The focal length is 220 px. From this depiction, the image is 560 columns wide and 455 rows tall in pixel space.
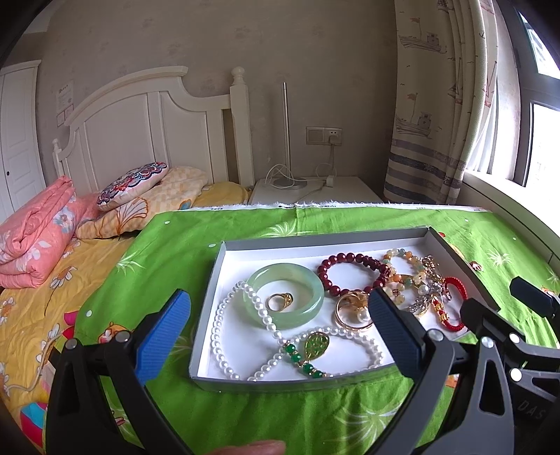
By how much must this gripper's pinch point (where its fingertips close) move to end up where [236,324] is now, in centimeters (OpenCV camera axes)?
(-4.0, 5.3, 5.5)

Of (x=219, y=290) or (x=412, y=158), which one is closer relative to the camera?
(x=219, y=290)

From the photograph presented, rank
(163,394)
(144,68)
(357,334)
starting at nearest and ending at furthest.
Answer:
1. (163,394)
2. (357,334)
3. (144,68)

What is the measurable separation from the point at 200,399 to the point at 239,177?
38.57 inches

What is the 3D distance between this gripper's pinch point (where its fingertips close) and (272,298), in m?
0.09

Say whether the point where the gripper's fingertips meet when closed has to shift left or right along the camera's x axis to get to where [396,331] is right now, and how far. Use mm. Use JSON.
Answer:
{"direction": "right", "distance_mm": 51}

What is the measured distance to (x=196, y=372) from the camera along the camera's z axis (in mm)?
122

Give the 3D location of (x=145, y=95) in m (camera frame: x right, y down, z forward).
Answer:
(-0.677, -0.688, 0.779)

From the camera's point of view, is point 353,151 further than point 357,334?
Yes

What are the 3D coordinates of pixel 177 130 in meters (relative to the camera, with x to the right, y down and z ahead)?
(-0.497, -0.489, 0.893)

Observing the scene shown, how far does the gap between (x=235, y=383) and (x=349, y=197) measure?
2.595 feet

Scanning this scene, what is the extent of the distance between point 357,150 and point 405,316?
105.1 cm

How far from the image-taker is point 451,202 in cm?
49.9

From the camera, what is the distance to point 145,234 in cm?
33.4

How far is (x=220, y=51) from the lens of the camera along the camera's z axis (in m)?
0.72

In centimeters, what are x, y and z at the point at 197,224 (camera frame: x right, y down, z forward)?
(-14.5, -1.1, 36.4)

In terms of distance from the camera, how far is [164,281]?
23.9 cm

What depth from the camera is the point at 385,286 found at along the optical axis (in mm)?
207

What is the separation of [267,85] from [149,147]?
26.68 inches

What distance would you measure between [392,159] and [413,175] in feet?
0.38

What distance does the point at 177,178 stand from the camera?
0.85 meters

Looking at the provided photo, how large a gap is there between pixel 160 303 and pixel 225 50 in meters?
1.06

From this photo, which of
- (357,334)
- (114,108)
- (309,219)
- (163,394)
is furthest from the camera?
(114,108)

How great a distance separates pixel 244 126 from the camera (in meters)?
0.89

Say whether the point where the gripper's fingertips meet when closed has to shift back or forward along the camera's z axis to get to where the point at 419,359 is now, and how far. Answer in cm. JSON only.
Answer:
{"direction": "back", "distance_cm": 7.5}

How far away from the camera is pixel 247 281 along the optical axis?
0.21 m

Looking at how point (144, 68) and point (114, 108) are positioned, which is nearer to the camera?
point (144, 68)
